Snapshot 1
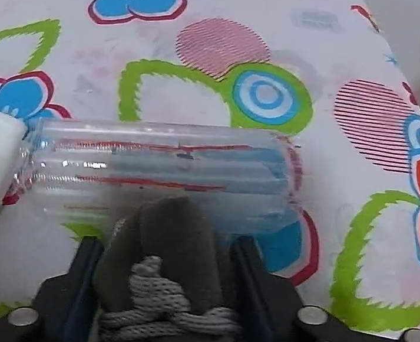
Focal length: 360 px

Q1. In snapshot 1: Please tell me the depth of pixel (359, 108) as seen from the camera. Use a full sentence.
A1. By my estimate, pixel (359, 108) is 18.9 centimetres from the camera.

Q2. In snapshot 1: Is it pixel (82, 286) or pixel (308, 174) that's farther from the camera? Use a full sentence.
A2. Of the pair pixel (82, 286) and pixel (308, 174), the one farther out is pixel (308, 174).

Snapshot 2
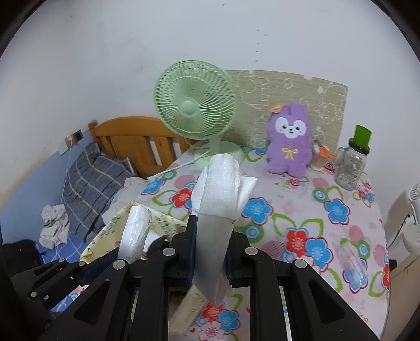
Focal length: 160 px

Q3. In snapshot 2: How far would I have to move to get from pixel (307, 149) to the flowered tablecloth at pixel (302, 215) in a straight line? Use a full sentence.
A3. distance from pixel (307, 149) to the flowered tablecloth at pixel (302, 215) is roughly 19.7 centimetres

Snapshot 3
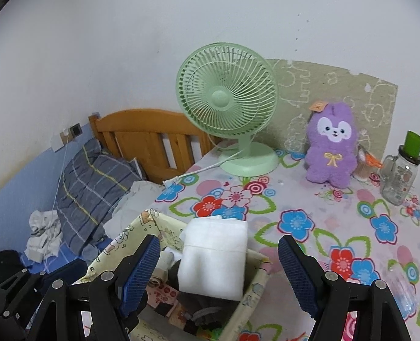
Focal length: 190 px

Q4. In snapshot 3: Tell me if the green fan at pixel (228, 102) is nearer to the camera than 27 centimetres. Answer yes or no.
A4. No

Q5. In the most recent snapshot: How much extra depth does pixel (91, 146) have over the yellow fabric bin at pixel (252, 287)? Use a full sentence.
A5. Pixel (91, 146) sits deeper in the scene than the yellow fabric bin at pixel (252, 287), by 92.9 centimetres.

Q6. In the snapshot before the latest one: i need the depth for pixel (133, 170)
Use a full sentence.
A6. The distance between the lens and pixel (133, 170) is 96.4 centimetres.

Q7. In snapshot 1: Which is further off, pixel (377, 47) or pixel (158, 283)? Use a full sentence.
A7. Checking pixel (377, 47) against pixel (158, 283), the farther from the camera turns out to be pixel (377, 47).

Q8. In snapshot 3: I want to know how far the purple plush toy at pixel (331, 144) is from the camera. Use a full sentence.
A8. From the lens, the purple plush toy at pixel (331, 144) is about 37.8 centimetres away.

